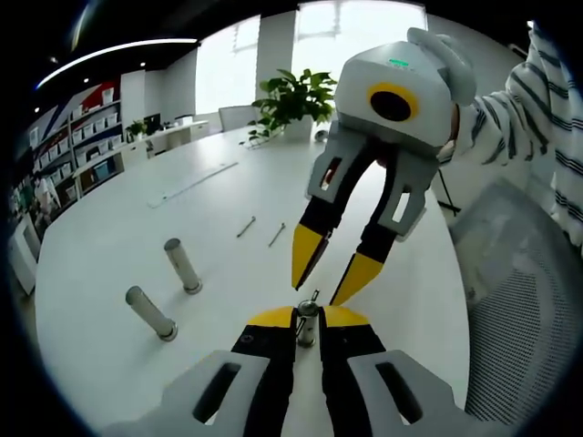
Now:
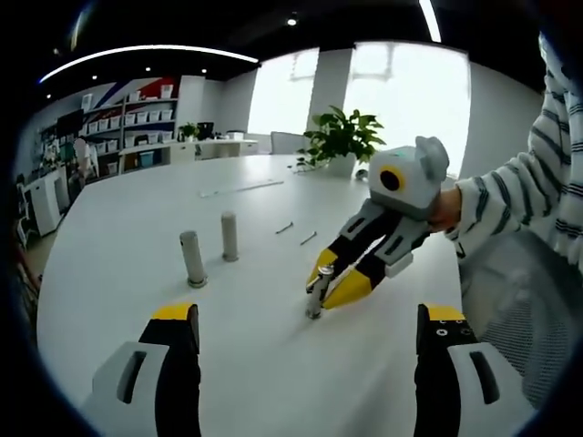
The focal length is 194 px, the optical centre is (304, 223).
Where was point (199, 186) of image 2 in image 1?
[148, 193]
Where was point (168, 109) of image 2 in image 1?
[113, 113]
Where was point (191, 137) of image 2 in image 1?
[140, 135]
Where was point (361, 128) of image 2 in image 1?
[314, 88]
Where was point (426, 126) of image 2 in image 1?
hidden
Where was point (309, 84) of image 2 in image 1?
[253, 52]
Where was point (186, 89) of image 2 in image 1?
[127, 88]
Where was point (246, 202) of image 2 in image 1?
[198, 201]
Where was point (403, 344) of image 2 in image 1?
[411, 348]
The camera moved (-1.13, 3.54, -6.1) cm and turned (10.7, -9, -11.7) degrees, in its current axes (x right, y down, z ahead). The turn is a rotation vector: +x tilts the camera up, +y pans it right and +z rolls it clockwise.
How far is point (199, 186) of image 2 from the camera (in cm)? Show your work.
Match in image 1: (148, 193)
Lens distortion: too large to triangulate
Depth by eye: about 51.3 cm
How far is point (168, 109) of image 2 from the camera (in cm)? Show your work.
Match in image 1: (113, 113)
Lens distortion: too large to triangulate
Depth by eye: about 339.9 cm
